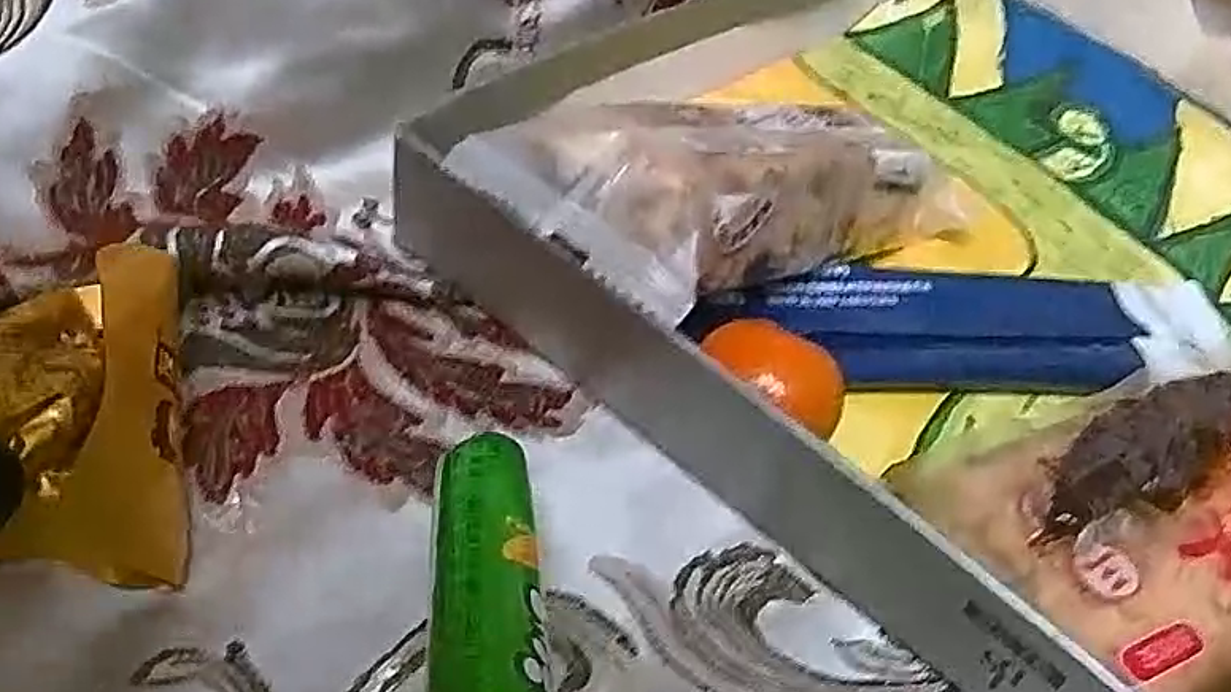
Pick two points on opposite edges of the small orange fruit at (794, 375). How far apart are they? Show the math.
Actual size ≈ 3.1 cm
Edges: (722, 323), (842, 410)
Size in pixels = √((842 − 722)² + (410 − 323)²) = 148 px
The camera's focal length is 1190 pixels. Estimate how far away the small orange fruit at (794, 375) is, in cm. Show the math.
Depth = focal length × actual size ÷ size in pixels = 1190 × 3.1 ÷ 148 = 24.9 cm
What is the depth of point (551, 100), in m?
0.31
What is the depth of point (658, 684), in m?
0.22
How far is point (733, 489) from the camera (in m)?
0.25
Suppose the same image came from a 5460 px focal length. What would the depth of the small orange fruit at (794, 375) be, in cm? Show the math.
Depth = focal length × actual size ÷ size in pixels = 5460 × 3.1 ÷ 148 = 114.4 cm
